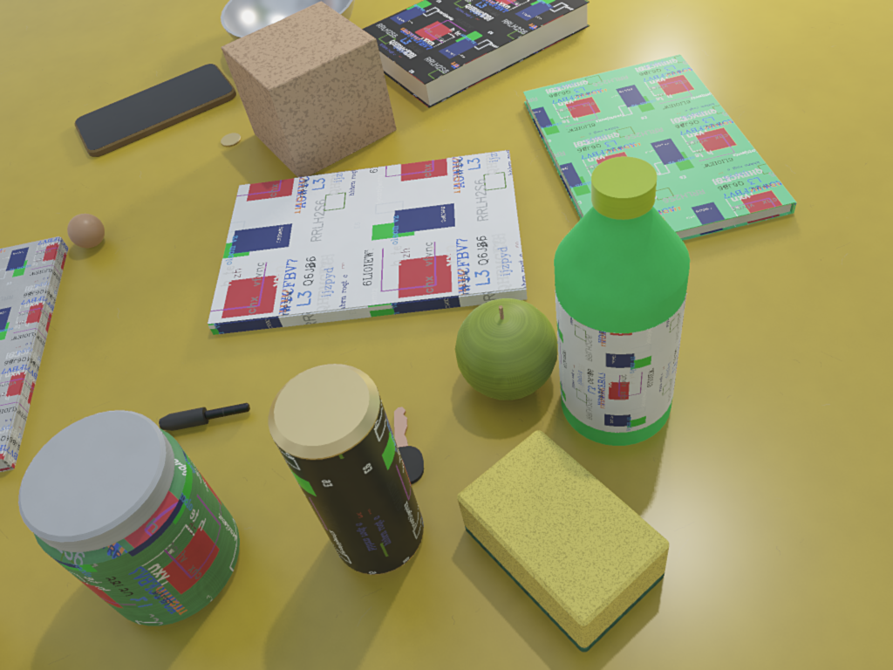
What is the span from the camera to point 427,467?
1.609ft

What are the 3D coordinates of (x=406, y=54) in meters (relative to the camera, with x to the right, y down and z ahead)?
(-0.038, -0.269, 0.758)

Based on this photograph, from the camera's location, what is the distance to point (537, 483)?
1.401 ft

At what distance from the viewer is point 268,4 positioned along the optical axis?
0.87 metres

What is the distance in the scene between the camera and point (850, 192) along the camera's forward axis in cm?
59.2

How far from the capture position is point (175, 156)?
74.8 cm

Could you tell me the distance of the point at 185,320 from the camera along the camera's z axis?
0.60 meters

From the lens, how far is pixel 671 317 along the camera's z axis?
40.3 centimetres

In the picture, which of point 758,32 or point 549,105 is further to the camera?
point 758,32

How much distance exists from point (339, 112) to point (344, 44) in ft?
0.18

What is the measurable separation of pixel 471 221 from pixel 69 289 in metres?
0.33

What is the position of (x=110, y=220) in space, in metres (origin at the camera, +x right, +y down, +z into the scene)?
(-0.297, -0.101, 0.698)

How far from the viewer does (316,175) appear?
67.9 cm

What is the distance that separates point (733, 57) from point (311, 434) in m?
0.58

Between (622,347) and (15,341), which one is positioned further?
(15,341)

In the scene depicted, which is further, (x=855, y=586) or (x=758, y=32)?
(x=758, y=32)

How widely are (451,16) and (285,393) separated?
552 mm

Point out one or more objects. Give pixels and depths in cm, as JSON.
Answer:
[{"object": "coin", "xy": [230, 140], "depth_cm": 74.9}, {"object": "ball", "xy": [85, 230], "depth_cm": 65.6}]
